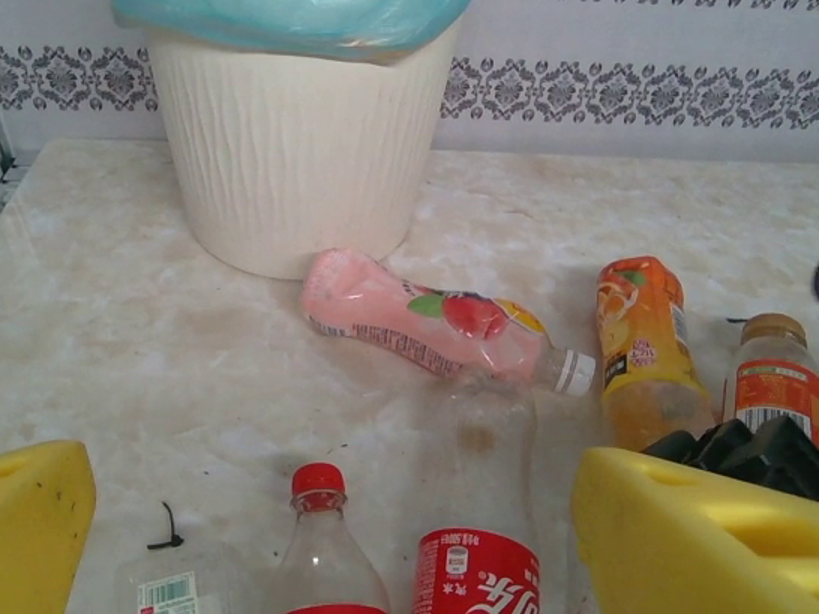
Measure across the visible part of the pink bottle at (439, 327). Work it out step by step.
Physical size ≈ 20.6 cm
Endpoints: (303, 285), (592, 375)
Apparent size = √((592 - 303)² + (375 - 285)²) = 303 px
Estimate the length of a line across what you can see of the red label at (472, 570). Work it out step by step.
Physical size ≈ 5.9 cm
Endpoints: (417, 570), (539, 570)
Apparent size = 539 - 417 = 122 px
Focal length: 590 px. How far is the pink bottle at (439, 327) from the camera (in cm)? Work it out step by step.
Distance from the camera = focal length · physical size / apparent size = 590 · 20.6 / 303 = 40.1 cm
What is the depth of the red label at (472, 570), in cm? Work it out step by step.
Distance from the camera = focal length · physical size / apparent size = 590 · 5.9 / 122 = 28.5 cm
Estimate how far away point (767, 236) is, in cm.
58.5
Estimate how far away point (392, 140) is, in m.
0.41
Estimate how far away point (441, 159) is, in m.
0.66
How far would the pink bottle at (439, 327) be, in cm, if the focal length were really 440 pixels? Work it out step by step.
Distance from the camera = focal length · physical size / apparent size = 440 · 20.6 / 303 = 29.9 cm
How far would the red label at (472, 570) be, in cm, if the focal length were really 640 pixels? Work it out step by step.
Distance from the camera = focal length · physical size / apparent size = 640 · 5.9 / 122 = 31.0 cm
